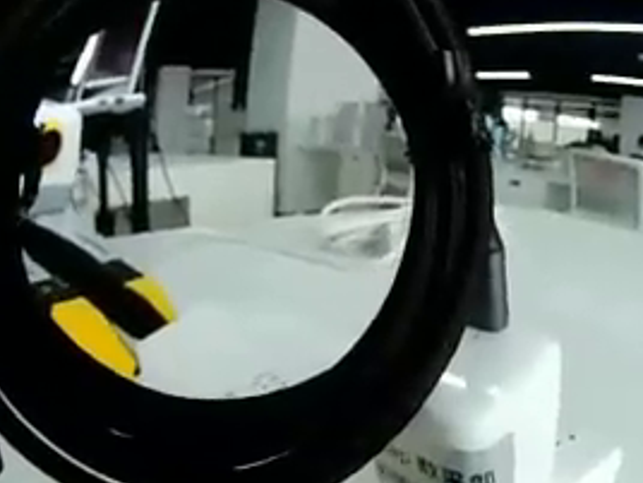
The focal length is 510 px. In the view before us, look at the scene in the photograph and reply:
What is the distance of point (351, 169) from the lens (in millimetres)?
4278

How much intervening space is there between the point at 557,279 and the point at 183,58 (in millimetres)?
5983

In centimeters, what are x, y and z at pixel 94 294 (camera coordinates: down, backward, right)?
(2.1, -25.7, -12.4)

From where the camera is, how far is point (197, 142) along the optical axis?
5.728m

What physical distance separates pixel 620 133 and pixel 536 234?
15.405 ft

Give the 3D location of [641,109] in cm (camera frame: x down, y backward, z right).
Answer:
(-150.2, -428.1, 304.3)

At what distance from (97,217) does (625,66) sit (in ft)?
16.141

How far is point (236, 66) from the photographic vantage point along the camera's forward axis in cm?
573.0

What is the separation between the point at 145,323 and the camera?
0.263m

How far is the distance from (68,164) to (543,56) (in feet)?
18.100

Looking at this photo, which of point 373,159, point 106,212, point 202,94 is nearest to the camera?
point 106,212

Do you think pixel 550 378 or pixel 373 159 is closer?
pixel 550 378

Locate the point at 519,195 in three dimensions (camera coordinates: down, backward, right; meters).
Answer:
(-0.284, -2.714, 1.088)

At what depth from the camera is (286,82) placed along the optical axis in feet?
16.248

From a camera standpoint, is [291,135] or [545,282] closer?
[545,282]

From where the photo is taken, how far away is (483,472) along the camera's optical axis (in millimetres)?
94

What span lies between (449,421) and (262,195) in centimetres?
226.7

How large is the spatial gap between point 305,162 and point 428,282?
5.018m

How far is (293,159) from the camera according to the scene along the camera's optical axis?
5.012 meters

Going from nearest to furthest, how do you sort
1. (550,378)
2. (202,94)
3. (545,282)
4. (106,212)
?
(550,378) < (545,282) < (106,212) < (202,94)

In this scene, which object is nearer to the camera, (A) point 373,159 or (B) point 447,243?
(B) point 447,243

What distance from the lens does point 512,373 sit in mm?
100

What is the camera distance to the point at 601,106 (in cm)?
458.8
